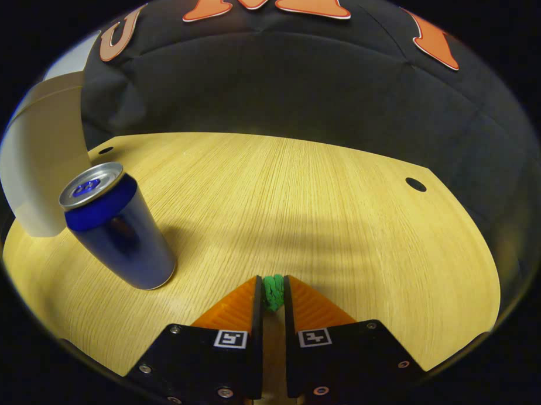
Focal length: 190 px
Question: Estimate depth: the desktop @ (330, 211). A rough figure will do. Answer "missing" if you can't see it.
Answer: 9 inches.

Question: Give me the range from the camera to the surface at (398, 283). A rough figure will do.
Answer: 6 inches.

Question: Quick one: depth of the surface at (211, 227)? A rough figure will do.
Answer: 8 inches.

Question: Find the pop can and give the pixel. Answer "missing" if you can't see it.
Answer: (122, 232)

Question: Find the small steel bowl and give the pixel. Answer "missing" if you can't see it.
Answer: missing

